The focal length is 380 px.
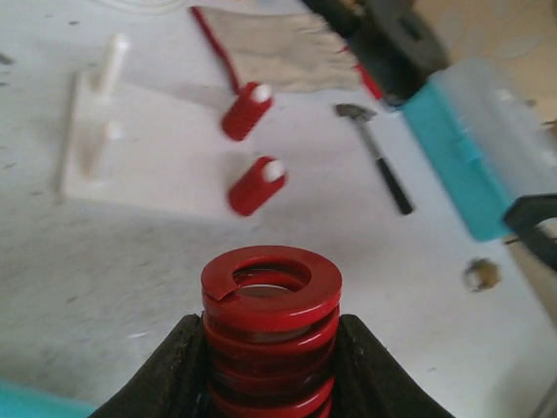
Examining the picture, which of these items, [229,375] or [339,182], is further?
[339,182]

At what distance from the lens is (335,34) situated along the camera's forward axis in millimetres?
611

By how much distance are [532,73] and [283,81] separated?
0.432 meters

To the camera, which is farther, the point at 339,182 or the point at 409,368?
the point at 339,182

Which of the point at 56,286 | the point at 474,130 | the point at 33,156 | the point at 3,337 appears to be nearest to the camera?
the point at 3,337

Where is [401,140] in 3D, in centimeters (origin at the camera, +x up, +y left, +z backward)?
(10.3, -18.6, -57.4)

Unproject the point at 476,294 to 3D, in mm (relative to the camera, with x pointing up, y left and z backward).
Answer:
(-112, -258, -497)

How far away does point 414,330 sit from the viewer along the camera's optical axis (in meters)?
0.398

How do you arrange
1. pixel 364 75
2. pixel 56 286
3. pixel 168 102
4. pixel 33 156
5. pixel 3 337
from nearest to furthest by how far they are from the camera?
pixel 3 337, pixel 56 286, pixel 33 156, pixel 168 102, pixel 364 75

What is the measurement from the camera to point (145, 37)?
387mm

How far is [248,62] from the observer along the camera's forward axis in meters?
0.426

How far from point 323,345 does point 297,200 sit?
0.319m

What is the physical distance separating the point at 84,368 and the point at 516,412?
1.506ft

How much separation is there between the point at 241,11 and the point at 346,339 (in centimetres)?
49.6

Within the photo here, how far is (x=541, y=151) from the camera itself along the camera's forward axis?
520 millimetres

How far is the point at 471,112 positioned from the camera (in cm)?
53.4

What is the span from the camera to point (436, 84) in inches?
22.05

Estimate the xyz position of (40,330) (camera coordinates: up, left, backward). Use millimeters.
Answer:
(-73, 142, -223)

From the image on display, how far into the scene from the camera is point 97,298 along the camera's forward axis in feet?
0.822

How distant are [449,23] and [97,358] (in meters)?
0.752

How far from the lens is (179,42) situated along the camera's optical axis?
41.2 centimetres

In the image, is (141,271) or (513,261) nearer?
(141,271)

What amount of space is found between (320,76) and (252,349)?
463 millimetres
